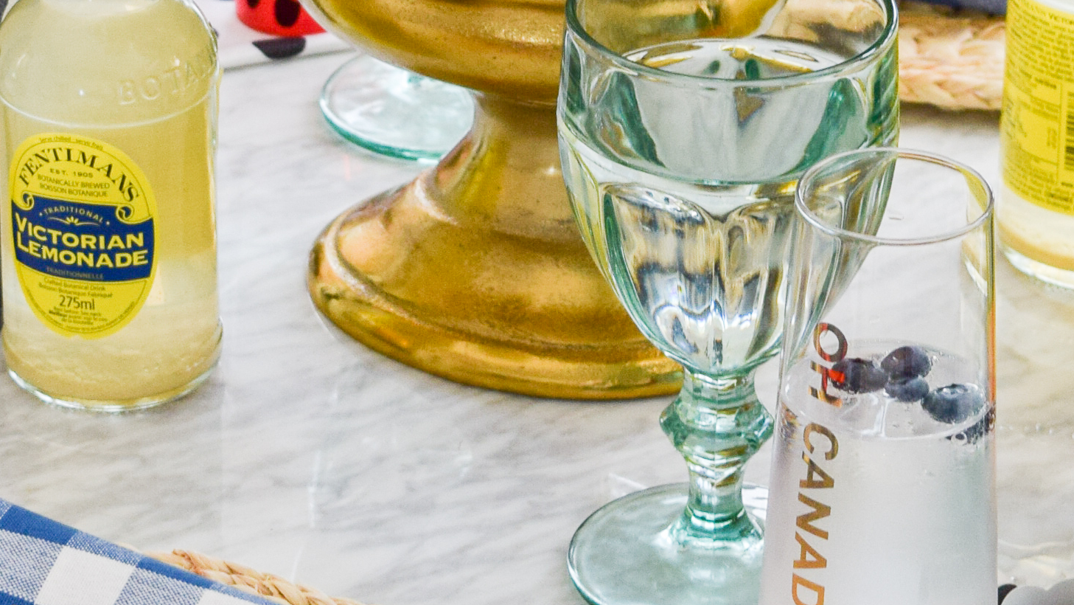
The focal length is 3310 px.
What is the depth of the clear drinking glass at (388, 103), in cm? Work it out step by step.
Endpoints: (323, 87), (465, 134)
Physical span ≈ 5.2 cm
Span in pixels = sqrt((465 - 323)^2 + (134 - 87)^2) = 150 px
Depth = focal length * physical span / span in pixels = 3310 * 5.2 / 150 = 114.7 cm
